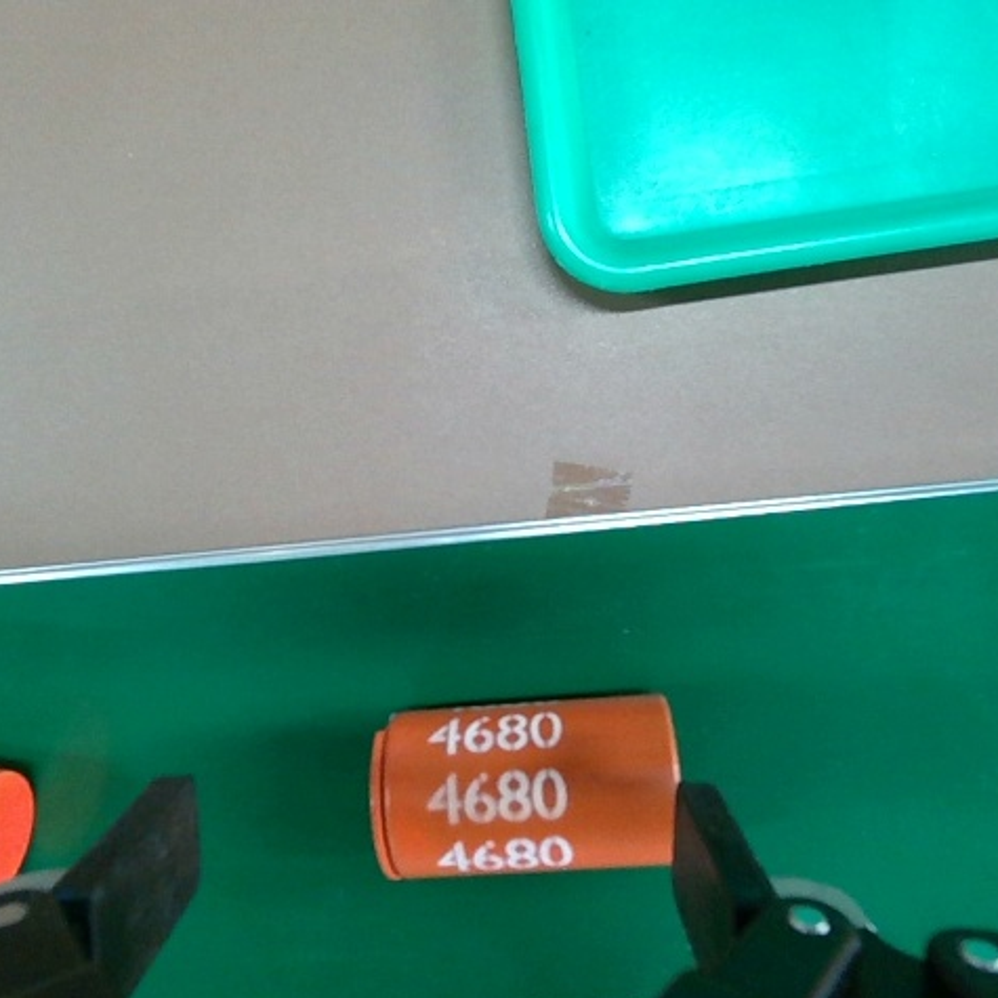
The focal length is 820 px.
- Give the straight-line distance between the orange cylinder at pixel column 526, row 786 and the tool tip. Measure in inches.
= 2.1
